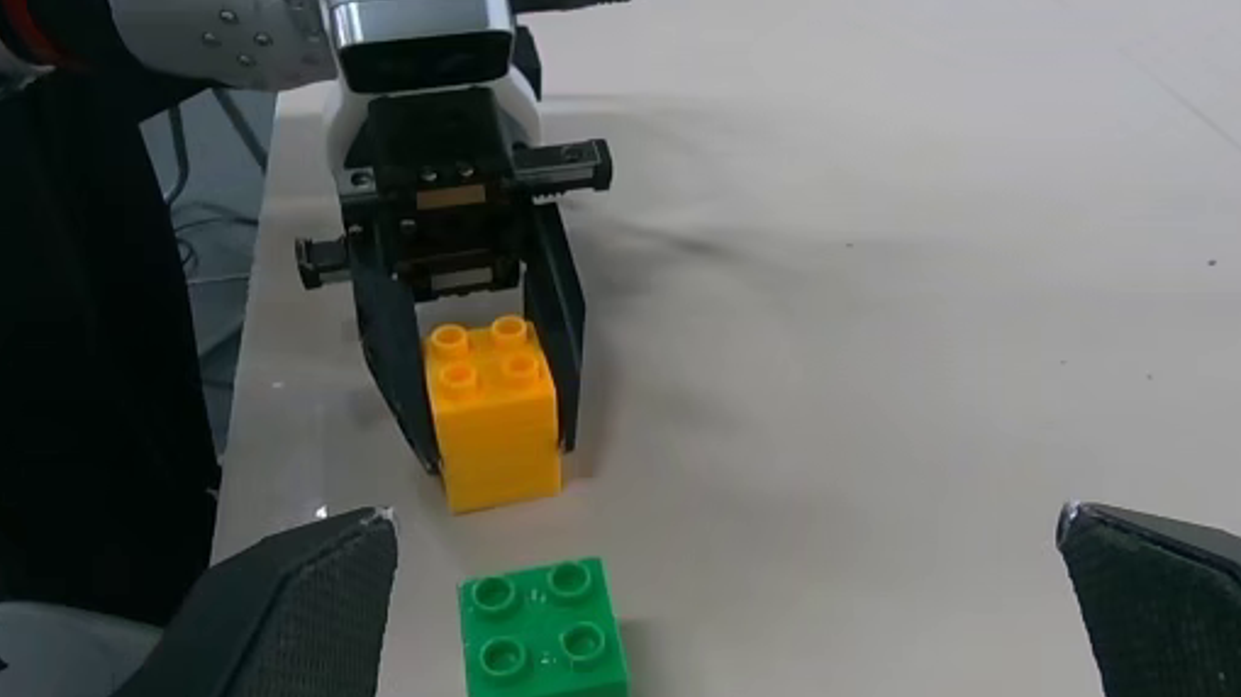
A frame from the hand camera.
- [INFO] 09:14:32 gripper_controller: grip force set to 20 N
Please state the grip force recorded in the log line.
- The recorded grip force is 20 N.
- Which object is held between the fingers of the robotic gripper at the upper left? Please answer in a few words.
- The yellow-orange toy brick.
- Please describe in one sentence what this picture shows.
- A robotic gripper holds a yellow-orange toy brick above or on a pale tabletop, with a green toy brick nearby and the dark fingers of another gripper visible at the lower edges.
- What is the distance between the camera and the green cube seen at (547, 671)?
- 0.18 m
- Planning a pinch grasp on the yellow-orange cube seen at (486, 413): how wide is it?
- 0.03 m
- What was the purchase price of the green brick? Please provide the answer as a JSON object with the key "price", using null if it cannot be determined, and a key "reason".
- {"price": null, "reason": "The purchase price cannot be determined from the photo."}
- Need to know how long the yellow-orange cube seen at (486, 413) is before moving on.
- 0.05 m
